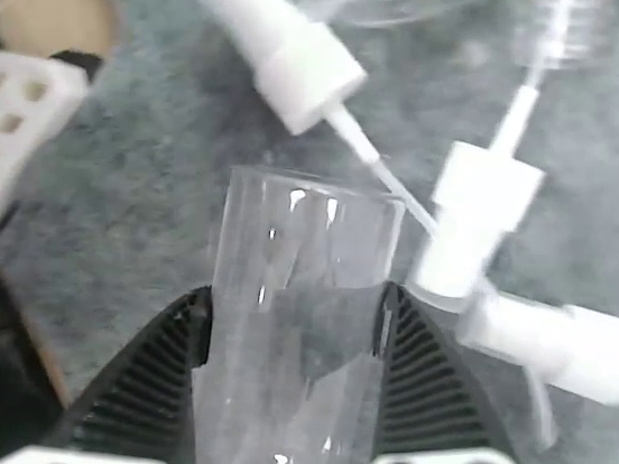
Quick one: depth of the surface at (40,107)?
5.3in

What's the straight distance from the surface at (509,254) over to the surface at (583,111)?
1.8in

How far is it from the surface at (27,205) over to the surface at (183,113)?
2.1in

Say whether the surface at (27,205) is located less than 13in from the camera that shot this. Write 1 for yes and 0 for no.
1

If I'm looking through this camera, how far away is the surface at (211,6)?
5.5in

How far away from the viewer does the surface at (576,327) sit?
5.7in

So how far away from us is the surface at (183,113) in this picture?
5.7in

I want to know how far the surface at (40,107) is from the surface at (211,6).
2.1in

